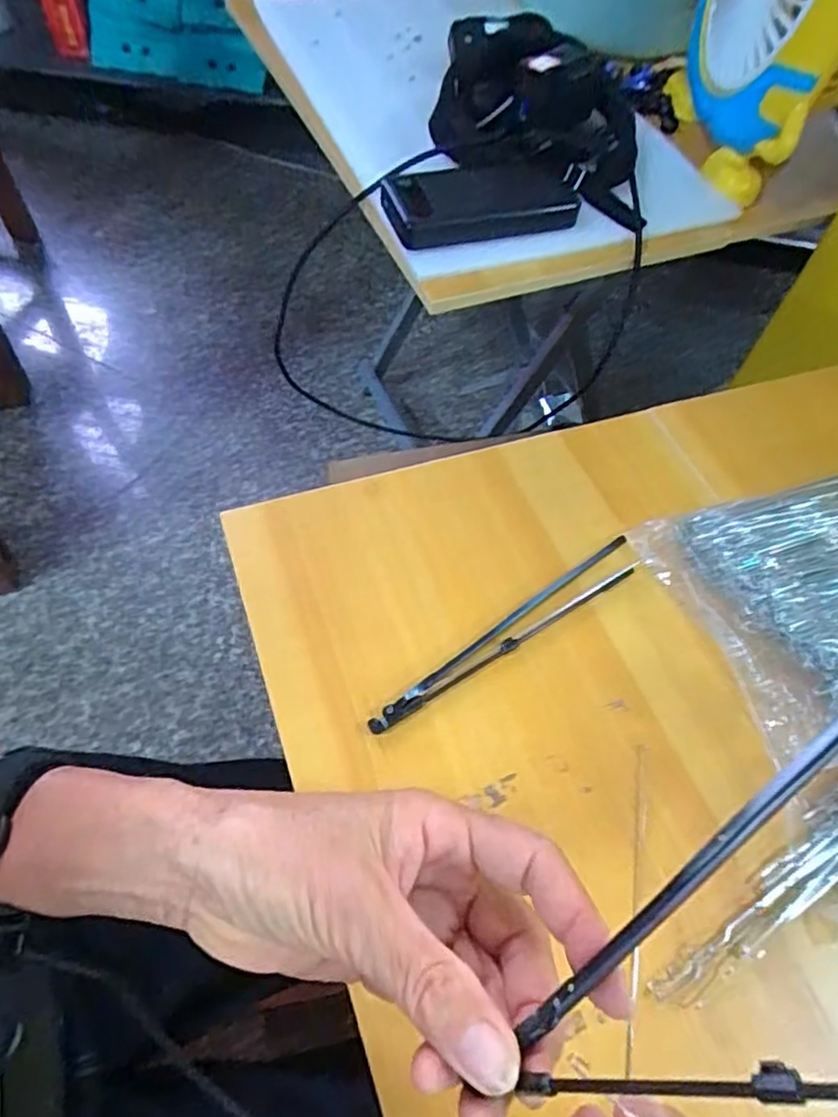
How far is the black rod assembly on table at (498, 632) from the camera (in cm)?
35.5
